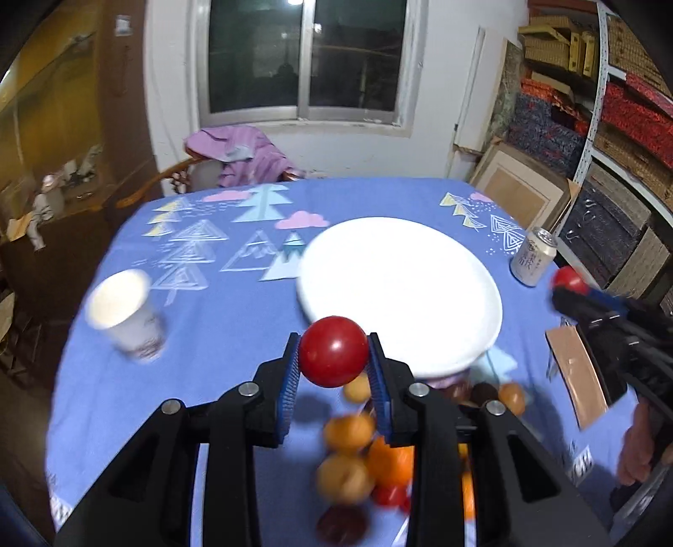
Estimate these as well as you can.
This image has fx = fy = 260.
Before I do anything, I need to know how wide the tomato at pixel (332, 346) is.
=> 30 mm
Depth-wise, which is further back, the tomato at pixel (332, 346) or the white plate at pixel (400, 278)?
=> The white plate
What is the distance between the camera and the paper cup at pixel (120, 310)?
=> 179 mm
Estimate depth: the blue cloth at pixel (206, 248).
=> 368 mm
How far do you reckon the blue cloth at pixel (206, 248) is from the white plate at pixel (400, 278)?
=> 292 mm
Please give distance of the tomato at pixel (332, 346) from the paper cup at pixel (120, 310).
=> 211 mm
